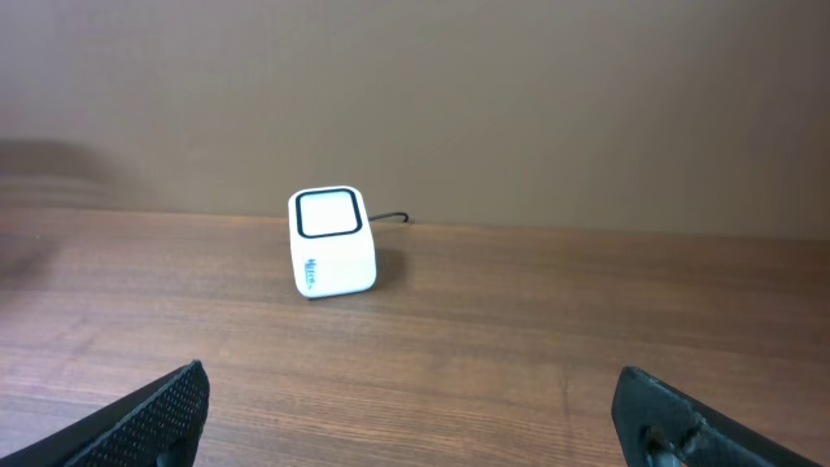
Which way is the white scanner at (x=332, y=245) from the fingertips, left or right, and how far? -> left by 88 mm
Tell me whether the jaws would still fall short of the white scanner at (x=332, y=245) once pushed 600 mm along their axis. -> no
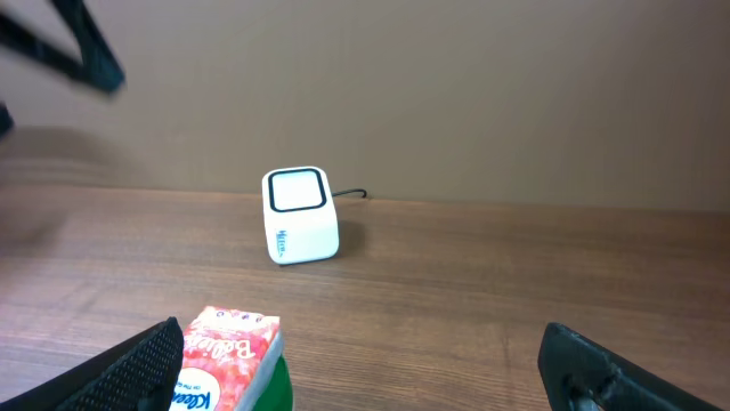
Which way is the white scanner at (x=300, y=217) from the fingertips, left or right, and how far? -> left by 79 mm
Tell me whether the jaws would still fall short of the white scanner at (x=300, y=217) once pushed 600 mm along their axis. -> no
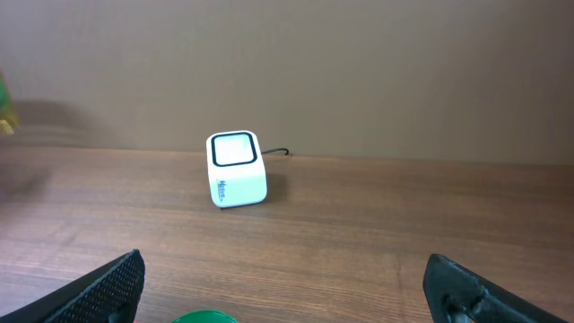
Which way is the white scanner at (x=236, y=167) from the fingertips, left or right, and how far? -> left by 79 mm
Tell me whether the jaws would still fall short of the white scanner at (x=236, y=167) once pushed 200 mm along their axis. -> yes
